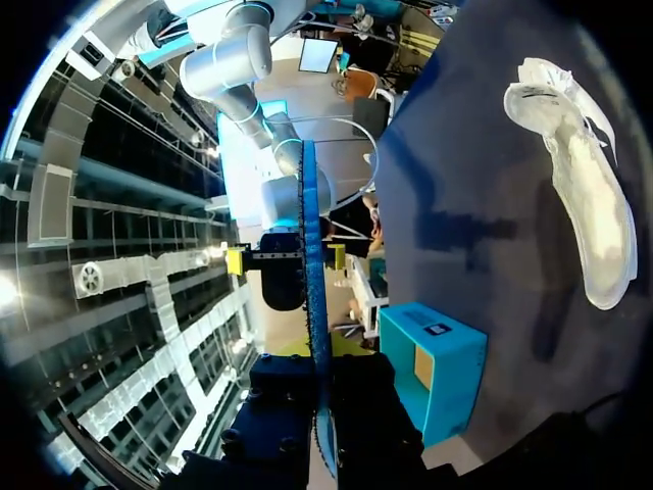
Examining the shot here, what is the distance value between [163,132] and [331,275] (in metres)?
5.588

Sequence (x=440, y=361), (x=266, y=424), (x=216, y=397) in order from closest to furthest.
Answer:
(x=266, y=424) < (x=440, y=361) < (x=216, y=397)

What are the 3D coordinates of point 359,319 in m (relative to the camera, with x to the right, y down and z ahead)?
(0.342, 0.667, 1.998)

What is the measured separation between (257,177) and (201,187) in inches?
200.43

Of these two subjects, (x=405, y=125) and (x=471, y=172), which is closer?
(x=471, y=172)

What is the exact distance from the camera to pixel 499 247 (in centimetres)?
29.3

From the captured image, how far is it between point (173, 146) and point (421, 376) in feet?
21.393

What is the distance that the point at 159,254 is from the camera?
381.9cm

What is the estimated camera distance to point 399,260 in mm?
808

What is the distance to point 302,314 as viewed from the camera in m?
2.534

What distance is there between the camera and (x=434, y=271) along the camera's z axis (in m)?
0.552

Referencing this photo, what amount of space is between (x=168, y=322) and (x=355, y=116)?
15.750ft

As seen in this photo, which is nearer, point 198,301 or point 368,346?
point 368,346

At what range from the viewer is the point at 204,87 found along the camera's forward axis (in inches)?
11.12

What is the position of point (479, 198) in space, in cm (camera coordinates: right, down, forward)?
(30.1, -10.0, 33.2)

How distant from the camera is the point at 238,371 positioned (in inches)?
227.06

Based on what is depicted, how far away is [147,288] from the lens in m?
3.282

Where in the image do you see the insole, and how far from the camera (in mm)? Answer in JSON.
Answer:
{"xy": [311, 296], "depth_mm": 79}
